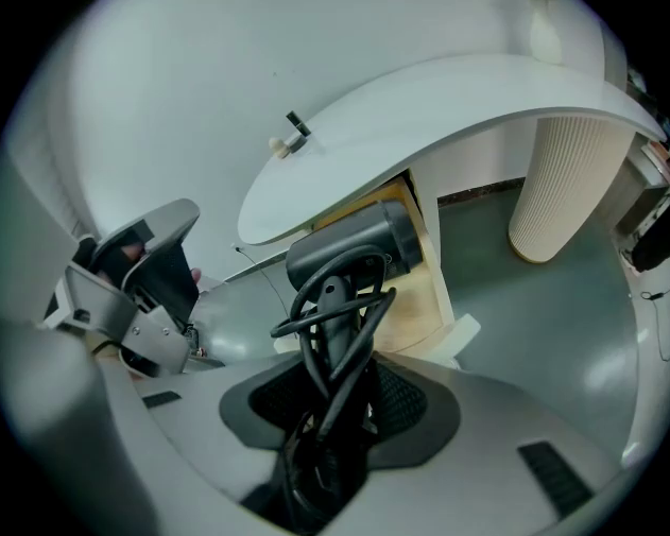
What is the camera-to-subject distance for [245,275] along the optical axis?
1.938m

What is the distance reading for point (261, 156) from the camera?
0.639 metres

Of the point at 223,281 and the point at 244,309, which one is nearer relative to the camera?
the point at 244,309

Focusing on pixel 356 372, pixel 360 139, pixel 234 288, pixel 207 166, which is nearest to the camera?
pixel 356 372

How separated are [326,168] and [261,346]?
1666 mm

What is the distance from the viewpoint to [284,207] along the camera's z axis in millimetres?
237

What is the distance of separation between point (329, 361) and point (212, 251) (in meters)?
1.822

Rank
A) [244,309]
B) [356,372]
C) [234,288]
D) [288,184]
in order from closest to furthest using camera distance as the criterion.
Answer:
1. [356,372]
2. [288,184]
3. [244,309]
4. [234,288]

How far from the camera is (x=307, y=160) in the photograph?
26.7 centimetres

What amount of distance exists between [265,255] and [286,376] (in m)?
1.598

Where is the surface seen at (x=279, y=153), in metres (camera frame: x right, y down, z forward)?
(-0.142, -0.293, 0.351)

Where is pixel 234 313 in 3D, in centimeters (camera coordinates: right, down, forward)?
(-131.2, 58.9, 185.9)

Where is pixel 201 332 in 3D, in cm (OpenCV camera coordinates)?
(-248.6, 119.0, 237.0)

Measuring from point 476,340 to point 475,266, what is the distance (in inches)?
14.75

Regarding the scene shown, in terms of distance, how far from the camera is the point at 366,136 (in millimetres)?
193

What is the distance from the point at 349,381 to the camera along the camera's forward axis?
0.079 m

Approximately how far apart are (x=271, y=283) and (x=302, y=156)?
148.3 cm

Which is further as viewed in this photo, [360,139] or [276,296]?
[276,296]

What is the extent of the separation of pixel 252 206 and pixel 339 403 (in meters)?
0.412

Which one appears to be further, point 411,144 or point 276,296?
point 276,296

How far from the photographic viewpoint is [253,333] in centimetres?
153.2

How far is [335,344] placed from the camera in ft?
0.316

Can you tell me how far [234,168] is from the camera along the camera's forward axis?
0.677 meters
